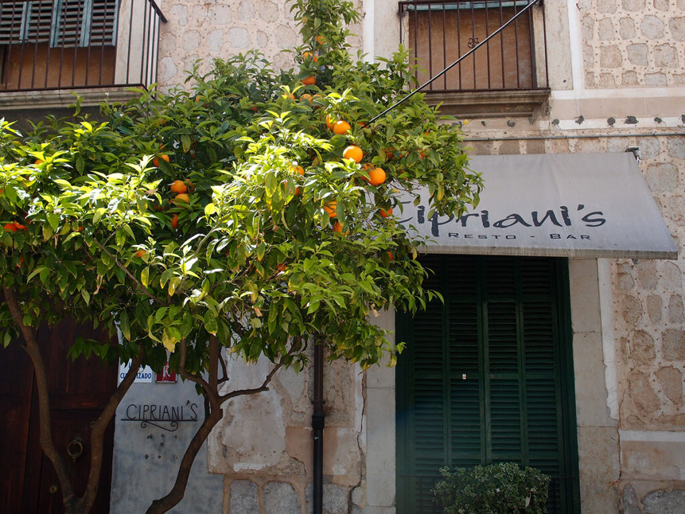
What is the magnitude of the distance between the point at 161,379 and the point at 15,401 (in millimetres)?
1626

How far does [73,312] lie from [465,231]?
3.14 meters

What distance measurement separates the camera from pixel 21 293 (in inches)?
154

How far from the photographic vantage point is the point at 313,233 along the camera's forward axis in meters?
3.42

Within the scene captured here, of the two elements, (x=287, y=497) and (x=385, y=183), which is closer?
(x=385, y=183)

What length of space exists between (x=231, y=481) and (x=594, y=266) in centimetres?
393

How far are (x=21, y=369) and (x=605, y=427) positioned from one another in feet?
18.5

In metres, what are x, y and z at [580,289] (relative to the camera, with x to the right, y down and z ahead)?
(2.21, 0.30, 5.85)

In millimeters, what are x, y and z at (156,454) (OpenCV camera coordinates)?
(-1743, 1843, 5895)

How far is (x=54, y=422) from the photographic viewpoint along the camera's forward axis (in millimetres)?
6227

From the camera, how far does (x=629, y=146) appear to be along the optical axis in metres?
6.05

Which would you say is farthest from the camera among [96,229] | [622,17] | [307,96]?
[622,17]

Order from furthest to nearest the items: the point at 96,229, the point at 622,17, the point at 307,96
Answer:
the point at 622,17, the point at 307,96, the point at 96,229

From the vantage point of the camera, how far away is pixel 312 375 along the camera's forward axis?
5941 mm

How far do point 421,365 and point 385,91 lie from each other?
2.67 metres

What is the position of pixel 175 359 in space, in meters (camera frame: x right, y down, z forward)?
(-1.01, 0.62, 3.82)

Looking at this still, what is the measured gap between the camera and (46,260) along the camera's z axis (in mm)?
3273

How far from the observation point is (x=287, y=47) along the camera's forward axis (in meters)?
6.62

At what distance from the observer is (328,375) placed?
592 cm

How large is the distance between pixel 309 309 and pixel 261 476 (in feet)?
11.5

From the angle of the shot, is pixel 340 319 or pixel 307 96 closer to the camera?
pixel 340 319

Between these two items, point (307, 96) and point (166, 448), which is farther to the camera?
point (166, 448)

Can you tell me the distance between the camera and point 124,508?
5855 millimetres
